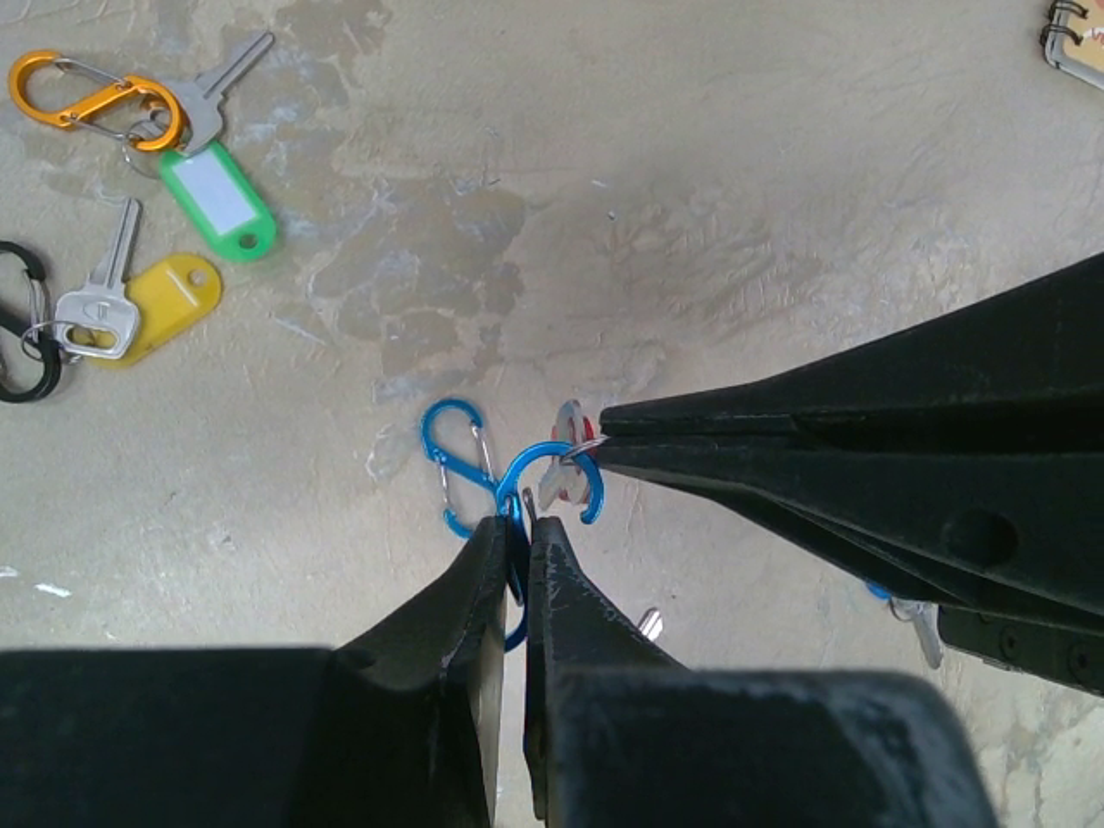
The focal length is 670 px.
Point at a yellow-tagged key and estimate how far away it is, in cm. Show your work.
Pixel: (147, 301)
Edges: (130, 278), (170, 338)
Apparent size = sqrt((170 - 130)**2 + (338 - 278)**2) = 72 px
True size ~ 2.3 cm
Distance = focal length * true size / apparent size = 670 * 2.3 / 72 = 21.4 cm
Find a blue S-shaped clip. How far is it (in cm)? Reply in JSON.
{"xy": [464, 461], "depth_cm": 24.6}
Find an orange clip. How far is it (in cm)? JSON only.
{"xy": [78, 90], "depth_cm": 21.5}
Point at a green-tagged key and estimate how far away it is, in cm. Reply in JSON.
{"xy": [221, 192], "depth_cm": 22.0}
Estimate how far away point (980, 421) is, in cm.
9.8
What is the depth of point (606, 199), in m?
0.259
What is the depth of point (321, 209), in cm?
23.4
